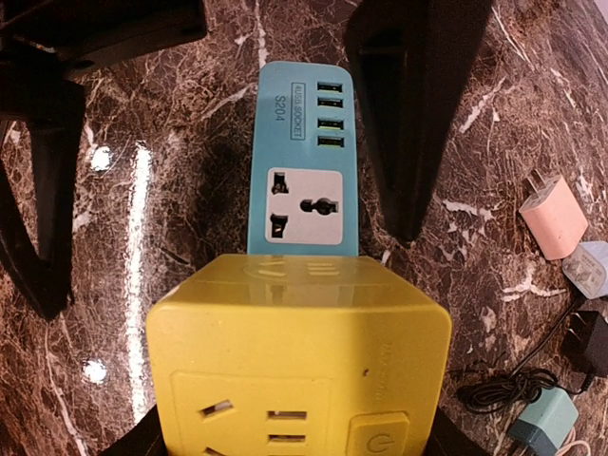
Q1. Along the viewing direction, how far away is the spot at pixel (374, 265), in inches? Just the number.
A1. 3.9

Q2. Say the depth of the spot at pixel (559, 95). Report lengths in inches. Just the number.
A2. 8.5

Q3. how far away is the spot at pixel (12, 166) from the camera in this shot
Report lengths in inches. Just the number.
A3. 6.3

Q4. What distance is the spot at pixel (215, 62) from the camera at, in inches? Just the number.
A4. 7.3

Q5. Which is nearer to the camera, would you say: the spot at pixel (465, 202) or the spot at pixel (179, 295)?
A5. spot at pixel (179, 295)

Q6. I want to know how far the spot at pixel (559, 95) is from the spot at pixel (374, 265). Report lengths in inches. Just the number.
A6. 11.1

